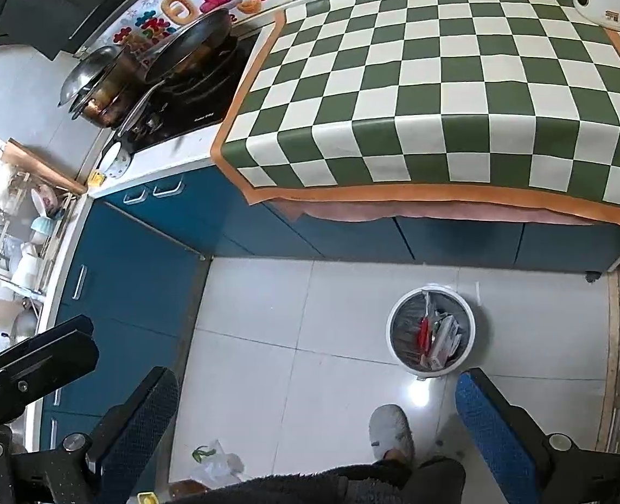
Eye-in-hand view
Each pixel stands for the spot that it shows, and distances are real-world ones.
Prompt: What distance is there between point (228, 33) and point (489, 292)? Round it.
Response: 1.15 metres

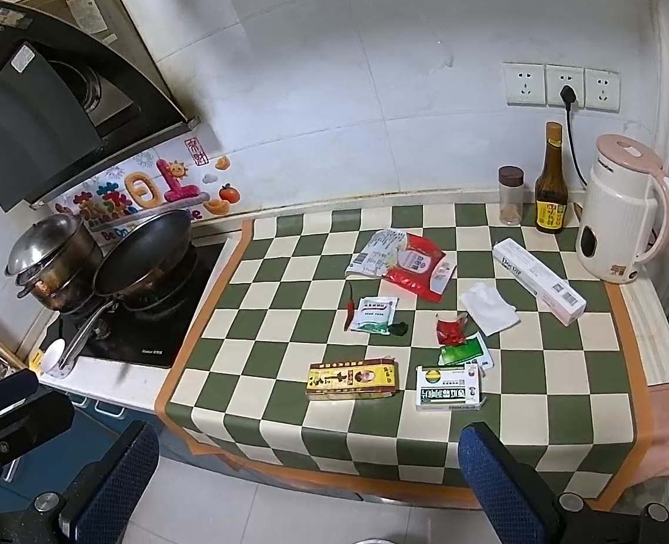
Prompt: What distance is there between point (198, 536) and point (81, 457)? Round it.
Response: 0.56 metres

